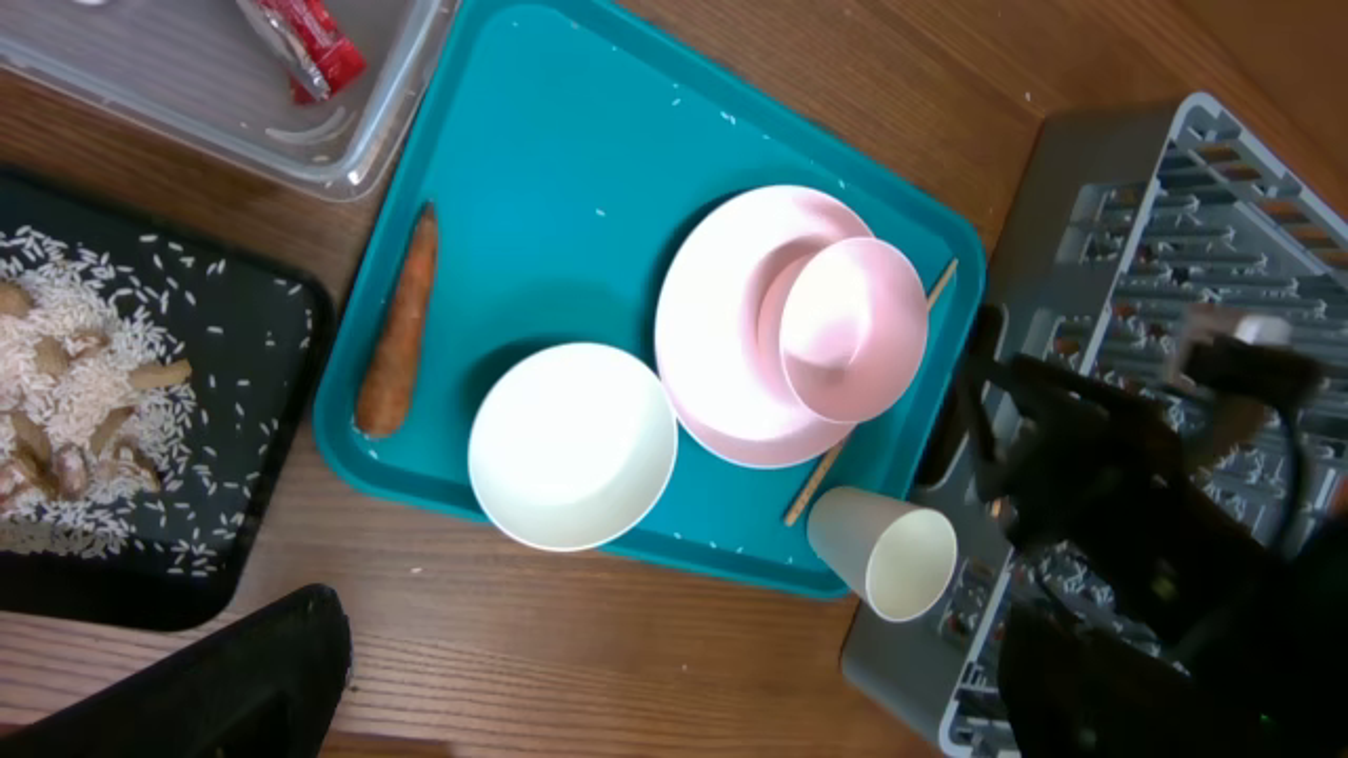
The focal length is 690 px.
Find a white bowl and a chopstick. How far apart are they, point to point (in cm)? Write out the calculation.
White bowl: pixel (573, 443), depth ~ 40.7 cm
Chopstick: pixel (948, 274), depth ~ 52.4 cm
Offset in the image plane ~ 29.5 cm
Depth offset = 52.4 - 40.7 = 11.7 cm
Total distance = sqrt(offset in the image plane**2 + depth offset**2) = sqrt(29.5**2 + 11.7**2) = 31.7 cm
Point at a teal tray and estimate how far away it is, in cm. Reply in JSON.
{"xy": [586, 137], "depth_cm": 39.8}
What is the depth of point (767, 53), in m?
0.438
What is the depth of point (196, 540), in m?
0.352
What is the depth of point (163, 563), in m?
0.348
